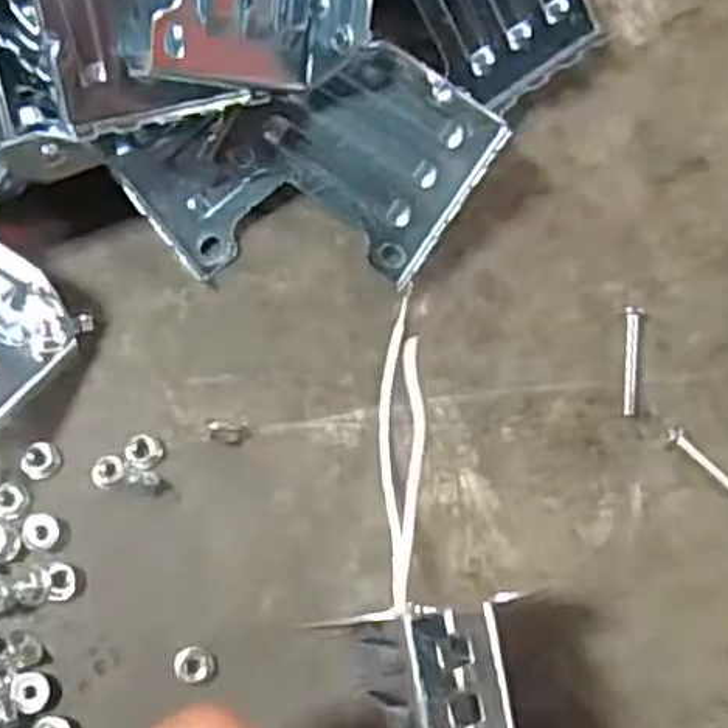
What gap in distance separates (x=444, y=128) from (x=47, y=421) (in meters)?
0.120

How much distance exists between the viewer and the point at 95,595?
21.6cm

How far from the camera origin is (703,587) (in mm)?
228

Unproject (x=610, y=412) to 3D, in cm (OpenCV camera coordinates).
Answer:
(6.0, 1.2, 23.4)

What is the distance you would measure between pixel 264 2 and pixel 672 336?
5.00 inches

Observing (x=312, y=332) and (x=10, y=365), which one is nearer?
(x=10, y=365)

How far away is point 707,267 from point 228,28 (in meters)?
0.133

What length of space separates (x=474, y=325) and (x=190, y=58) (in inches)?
3.70

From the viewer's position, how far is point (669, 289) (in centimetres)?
24.6

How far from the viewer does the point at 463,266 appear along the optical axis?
243mm

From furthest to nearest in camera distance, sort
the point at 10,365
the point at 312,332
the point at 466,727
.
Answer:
the point at 312,332, the point at 10,365, the point at 466,727

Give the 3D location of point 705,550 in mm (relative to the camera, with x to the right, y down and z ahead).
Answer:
(81, 45, 230)

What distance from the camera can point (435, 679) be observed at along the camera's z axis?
161 mm

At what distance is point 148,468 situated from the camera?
22.3 cm

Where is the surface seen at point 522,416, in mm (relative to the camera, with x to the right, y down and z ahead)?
(39, 13, 235)

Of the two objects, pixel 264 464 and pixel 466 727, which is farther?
pixel 264 464

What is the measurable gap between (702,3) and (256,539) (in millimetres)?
186

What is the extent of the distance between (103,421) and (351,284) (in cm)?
7.1

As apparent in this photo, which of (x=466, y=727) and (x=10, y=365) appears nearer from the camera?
(x=466, y=727)

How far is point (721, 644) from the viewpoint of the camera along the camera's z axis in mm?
224

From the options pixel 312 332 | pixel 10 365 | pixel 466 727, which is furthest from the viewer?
pixel 312 332

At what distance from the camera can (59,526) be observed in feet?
0.714

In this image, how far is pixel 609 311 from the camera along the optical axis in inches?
9.55
